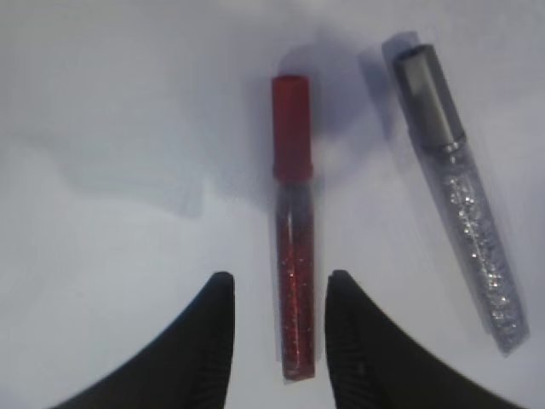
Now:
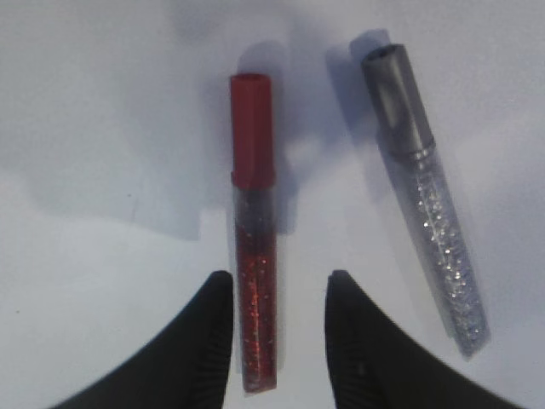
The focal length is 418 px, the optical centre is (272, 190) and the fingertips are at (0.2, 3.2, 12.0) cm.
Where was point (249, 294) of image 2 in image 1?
[289, 281]
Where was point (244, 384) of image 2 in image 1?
[284, 371]
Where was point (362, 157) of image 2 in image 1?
[395, 151]
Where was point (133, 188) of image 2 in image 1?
[181, 180]
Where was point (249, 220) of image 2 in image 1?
[287, 211]
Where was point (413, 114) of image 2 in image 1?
[443, 109]
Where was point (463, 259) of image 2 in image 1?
[498, 251]
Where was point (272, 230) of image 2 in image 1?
[311, 221]
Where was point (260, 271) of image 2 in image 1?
[298, 260]
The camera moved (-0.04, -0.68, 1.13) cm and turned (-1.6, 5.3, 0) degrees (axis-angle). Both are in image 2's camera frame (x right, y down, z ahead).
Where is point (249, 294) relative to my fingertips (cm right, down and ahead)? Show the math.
In image 1: (289, 281)
Lens distortion: small
Corrected for the turn = (289, 281) rotated by (1.6, -5.3, 0) degrees = (250, 269)
Shift in y = 269 - 294 = -25 px
Pixels from centre = 269 - 190 = 79 px
Depth = (focal length · move down - pixels from centre · move ahead) / shift = (418 · (-0.68) - 79 · 1.13) / (-25) = (-284.24 - 89.27) / (-25) = -373.51 / (-25) = 14.9 cm
Right of the camera = (x - centre x) · depth / focal length = (249 - 272) · 14.9 / 418 = -0.8 cm
Down from the camera = (y - centre y) · depth / focal length = (294 - 190) · 14.9 / 418 = 3.7 cm
Offset = (right, down, depth) - fingertips = (-0.8, 3.7, 14.9) - (0.2, 3.2, 12.0) = (-1.0, 0.5, 2.9) cm
Between the fingers? no
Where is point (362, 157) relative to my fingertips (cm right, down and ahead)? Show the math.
In image 1: (395, 151)
Lens distortion: small
Corrected for the turn = (395, 151) rotated by (1.6, -5.3, 0) degrees = (354, 140)
Shift in y = 140 - 157 = -17 px
Pixels from centre = 140 - 190 = -50 px
Depth = (focal length · move down - pixels from centre · move ahead) / shift = (418 · (-0.68) - (-50) · 1.13) / (-17) = (-284.24 - (-56.5)) / (-17) = -227.74 / (-17) = 13.4 cm
Right of the camera = (x - centre x) · depth / focal length = (362 - 272) · 13.4 / 418 = 2.9 cm
Down from the camera = (y - centre y) · depth / focal length = (157 - 190) · 13.4 / 418 = -1.1 cm
Offset = (right, down, depth) - fingertips = (2.9, -1.1, 13.4) - (0.2, 3.2, 12.0) = (2.7, -4.3, 1.4) cm
Between the fingers? no
